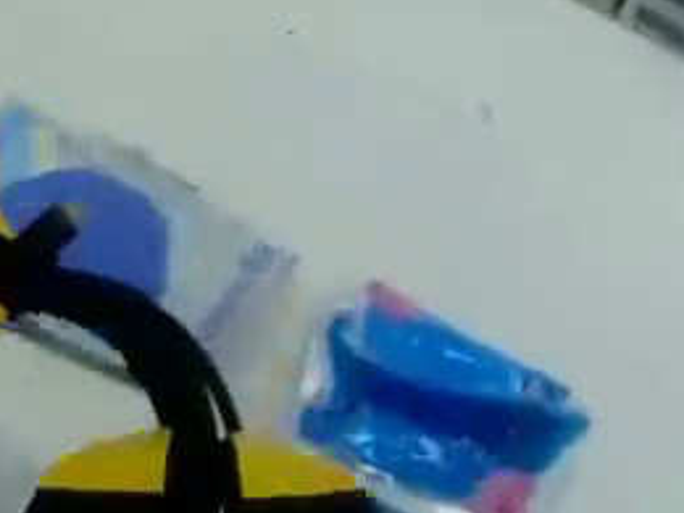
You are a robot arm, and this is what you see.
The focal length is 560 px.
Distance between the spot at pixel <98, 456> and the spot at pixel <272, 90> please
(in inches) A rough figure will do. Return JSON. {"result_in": 15}
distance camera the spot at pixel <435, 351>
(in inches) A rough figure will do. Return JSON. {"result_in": 11}
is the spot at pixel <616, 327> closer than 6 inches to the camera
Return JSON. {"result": false}
